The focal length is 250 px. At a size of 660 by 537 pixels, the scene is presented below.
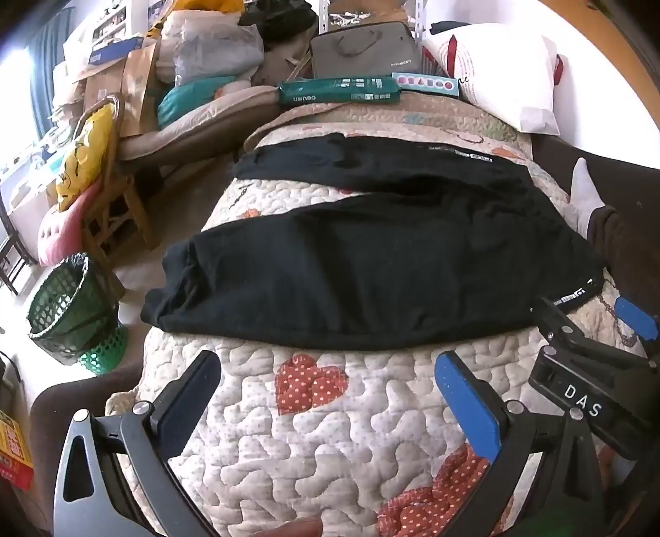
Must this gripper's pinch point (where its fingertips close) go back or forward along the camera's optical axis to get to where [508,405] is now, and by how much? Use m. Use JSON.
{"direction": "back", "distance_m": 0.069}

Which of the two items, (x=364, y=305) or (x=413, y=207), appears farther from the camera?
(x=413, y=207)

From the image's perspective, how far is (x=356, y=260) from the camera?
0.213 metres

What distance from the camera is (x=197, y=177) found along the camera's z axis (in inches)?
45.96

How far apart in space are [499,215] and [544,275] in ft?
0.331

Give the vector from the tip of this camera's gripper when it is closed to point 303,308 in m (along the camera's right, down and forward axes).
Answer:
(-0.017, -0.013, 0.045)

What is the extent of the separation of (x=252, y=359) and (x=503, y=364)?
0.590 ft

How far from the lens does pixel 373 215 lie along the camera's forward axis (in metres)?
0.254

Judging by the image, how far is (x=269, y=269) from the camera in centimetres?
19.8

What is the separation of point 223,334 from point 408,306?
13.5cm

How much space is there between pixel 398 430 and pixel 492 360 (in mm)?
86

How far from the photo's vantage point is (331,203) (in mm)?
263

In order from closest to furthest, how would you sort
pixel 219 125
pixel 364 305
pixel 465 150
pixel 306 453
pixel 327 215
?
pixel 306 453, pixel 364 305, pixel 327 215, pixel 465 150, pixel 219 125

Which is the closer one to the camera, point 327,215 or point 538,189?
point 327,215

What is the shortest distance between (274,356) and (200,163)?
155.9 cm

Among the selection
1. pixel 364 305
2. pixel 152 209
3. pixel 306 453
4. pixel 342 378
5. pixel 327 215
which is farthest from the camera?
pixel 152 209

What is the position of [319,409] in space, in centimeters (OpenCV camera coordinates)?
(-0.5, 7.9, 13.8)

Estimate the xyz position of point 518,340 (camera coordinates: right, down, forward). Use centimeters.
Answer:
(14.9, 5.0, 15.4)

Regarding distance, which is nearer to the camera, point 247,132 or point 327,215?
point 327,215

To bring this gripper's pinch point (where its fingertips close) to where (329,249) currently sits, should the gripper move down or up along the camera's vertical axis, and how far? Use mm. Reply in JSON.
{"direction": "up", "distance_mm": 59}

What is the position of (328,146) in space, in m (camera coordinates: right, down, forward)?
(0.001, -0.211, 0.371)

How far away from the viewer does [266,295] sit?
0.185 m

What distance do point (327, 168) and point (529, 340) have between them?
0.307 meters

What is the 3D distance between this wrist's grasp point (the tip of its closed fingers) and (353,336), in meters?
0.035

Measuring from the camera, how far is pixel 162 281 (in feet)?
2.194

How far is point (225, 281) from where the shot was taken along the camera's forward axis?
196 millimetres

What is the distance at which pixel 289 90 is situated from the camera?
0.545 metres
